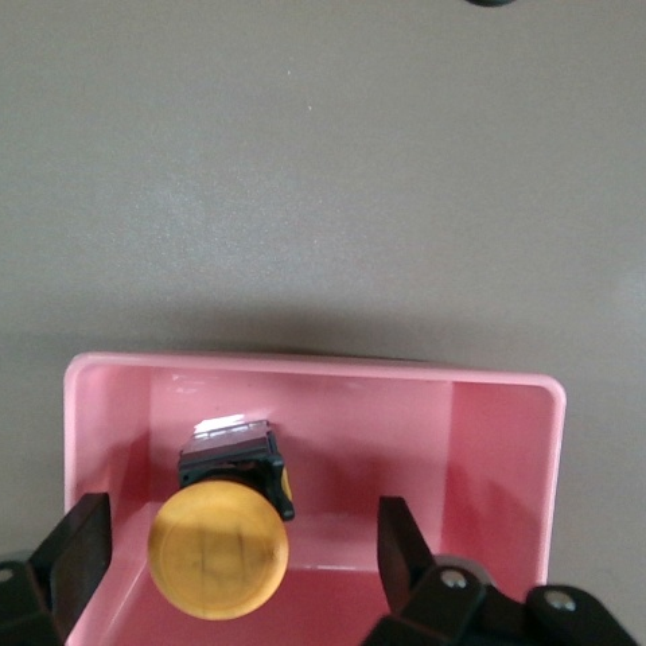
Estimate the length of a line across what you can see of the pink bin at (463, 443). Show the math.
Real span: about 14.2 cm
Edges: (66, 499), (553, 499)
Span in pixels = 553 - 66 = 487 px
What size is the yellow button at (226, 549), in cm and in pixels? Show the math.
Real span: about 3.8 cm
Edges: (148, 549), (288, 549)
Span in pixels = 288 - 148 = 140 px
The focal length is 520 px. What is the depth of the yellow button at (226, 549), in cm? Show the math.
Distance from the camera = focal length * real span / span in pixels = 520 * 3.8 / 140 = 14.1 cm
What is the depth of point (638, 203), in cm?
21.6
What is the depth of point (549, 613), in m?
0.096
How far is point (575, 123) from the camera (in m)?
0.213
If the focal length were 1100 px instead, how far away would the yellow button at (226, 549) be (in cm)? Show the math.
Distance from the camera = focal length * real span / span in pixels = 1100 * 3.8 / 140 = 29.9 cm
